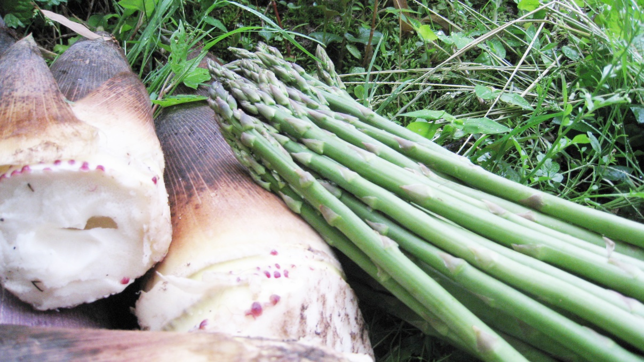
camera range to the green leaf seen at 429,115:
36.7 centimetres
